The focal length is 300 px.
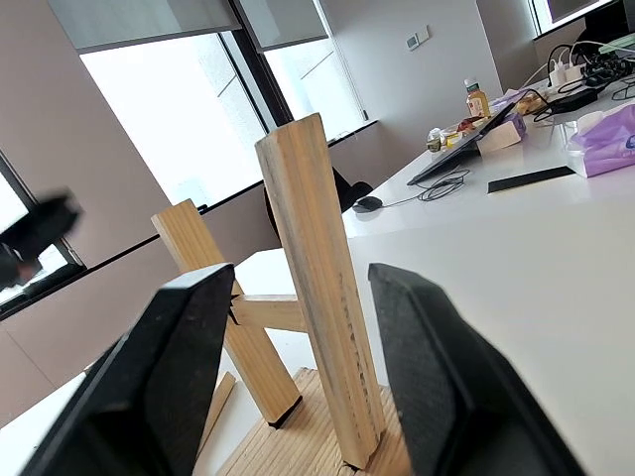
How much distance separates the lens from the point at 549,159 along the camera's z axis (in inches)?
23.28

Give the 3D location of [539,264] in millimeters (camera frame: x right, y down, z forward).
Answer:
(254, 10, 332)

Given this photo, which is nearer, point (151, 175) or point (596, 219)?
point (596, 219)

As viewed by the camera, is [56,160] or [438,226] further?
[56,160]

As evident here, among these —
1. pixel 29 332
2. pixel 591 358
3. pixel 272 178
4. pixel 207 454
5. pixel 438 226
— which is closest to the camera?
pixel 272 178

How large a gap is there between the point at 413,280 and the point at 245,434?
0.29 m

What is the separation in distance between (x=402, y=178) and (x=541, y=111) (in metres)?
0.45

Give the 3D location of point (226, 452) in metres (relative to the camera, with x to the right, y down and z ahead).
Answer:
(-0.078, 0.190, 0.291)

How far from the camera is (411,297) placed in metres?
0.07

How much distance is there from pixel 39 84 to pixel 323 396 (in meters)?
1.75

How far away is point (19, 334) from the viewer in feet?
3.77

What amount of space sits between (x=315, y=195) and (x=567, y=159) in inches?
23.02

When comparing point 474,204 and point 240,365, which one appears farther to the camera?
point 474,204

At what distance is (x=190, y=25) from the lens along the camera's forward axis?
5.818 ft

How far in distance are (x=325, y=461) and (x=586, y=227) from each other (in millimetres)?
381

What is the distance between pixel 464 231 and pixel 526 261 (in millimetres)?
144

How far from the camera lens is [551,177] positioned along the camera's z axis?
0.51 m

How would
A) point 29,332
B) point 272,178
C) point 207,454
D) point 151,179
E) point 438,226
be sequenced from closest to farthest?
1. point 272,178
2. point 207,454
3. point 438,226
4. point 29,332
5. point 151,179

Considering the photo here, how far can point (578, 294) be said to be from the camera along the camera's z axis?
10.68 inches

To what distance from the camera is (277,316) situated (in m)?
0.22

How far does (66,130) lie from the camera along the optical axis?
4.310 ft

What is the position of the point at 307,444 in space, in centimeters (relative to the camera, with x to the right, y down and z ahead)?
(-0.1, 14.8, 23.6)

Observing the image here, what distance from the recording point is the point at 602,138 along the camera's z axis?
16.99 inches
